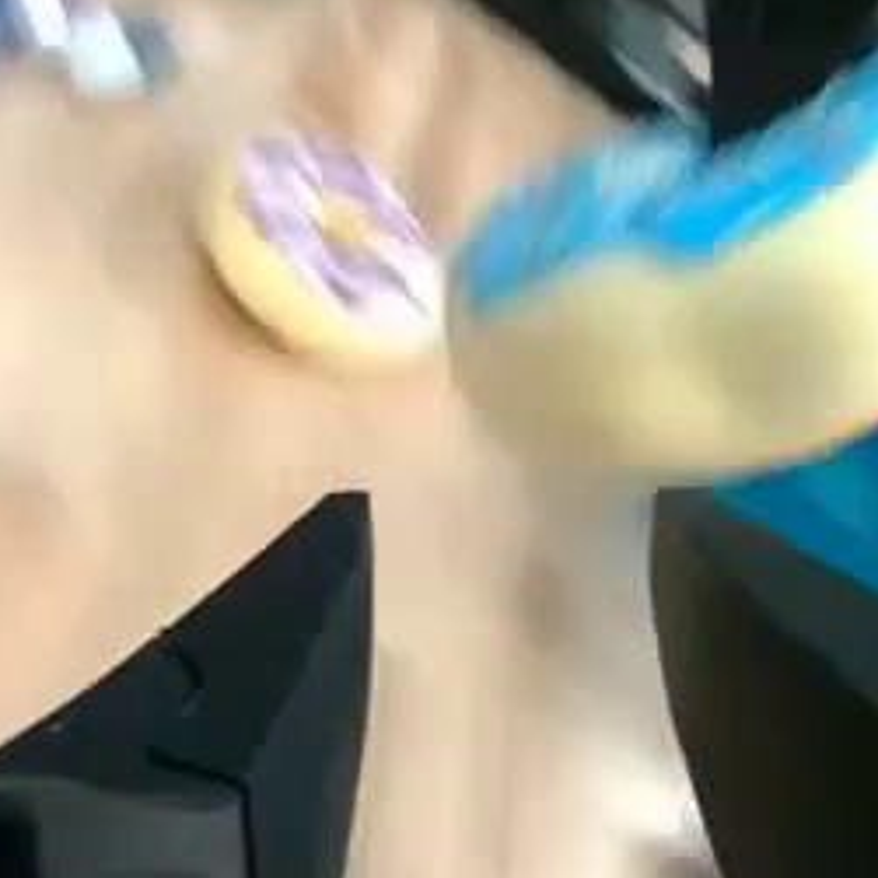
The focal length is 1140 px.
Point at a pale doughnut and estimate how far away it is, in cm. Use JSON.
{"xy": [320, 257], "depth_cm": 35.6}
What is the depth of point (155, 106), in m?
0.399
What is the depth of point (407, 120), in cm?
50.1
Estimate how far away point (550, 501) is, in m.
0.400
